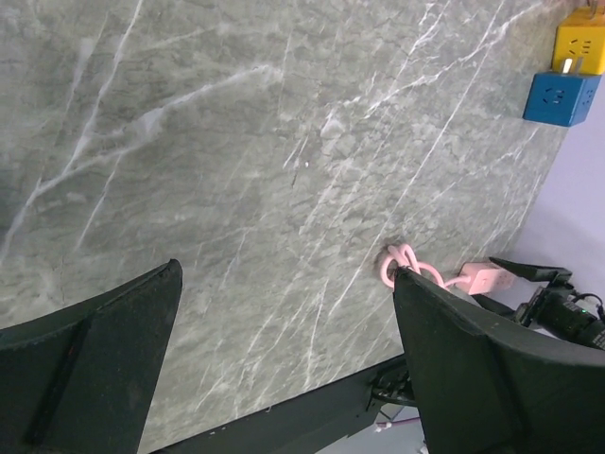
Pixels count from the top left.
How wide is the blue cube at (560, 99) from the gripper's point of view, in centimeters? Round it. Around 7 centimeters
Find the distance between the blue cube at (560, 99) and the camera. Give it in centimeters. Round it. Around 46 centimeters
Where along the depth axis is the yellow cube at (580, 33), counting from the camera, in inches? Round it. Around 18 inches
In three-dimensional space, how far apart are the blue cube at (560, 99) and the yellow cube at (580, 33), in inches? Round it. Around 3 inches
